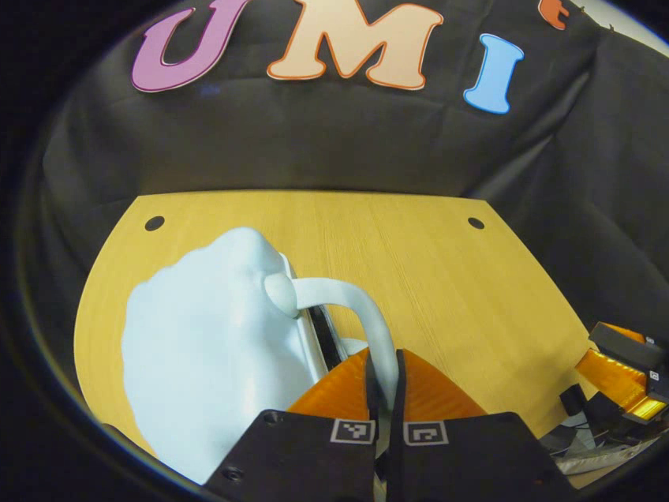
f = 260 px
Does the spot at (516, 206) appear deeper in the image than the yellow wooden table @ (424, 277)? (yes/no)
Yes.
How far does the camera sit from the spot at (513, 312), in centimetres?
41 cm.
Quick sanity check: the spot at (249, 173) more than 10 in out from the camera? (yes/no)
Yes.
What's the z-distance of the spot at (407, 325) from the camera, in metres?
0.39 m.
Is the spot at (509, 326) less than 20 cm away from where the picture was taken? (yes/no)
No.
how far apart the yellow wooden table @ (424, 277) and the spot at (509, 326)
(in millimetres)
210 mm.
